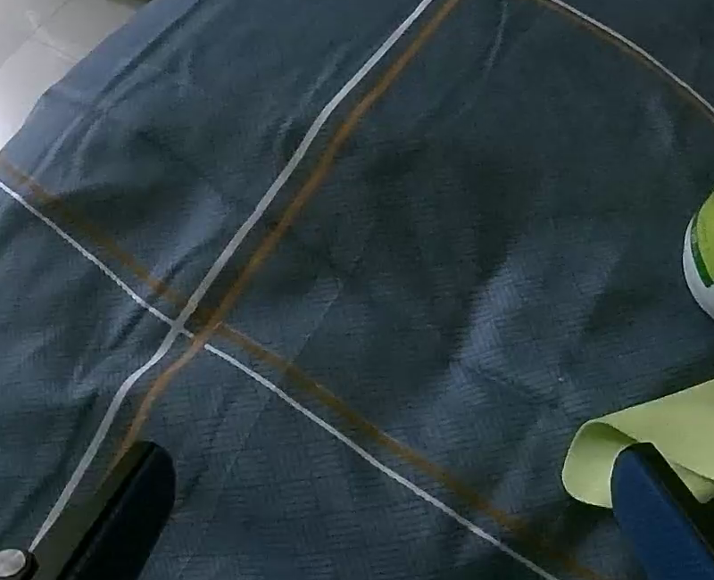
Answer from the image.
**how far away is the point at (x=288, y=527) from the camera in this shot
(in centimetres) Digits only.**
15.6

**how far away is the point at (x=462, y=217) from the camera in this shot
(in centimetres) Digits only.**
19.1

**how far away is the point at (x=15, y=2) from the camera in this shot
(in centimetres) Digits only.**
99.6

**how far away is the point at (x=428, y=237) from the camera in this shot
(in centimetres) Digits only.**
18.9

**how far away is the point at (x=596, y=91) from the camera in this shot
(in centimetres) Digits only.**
20.8

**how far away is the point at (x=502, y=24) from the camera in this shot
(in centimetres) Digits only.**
21.8

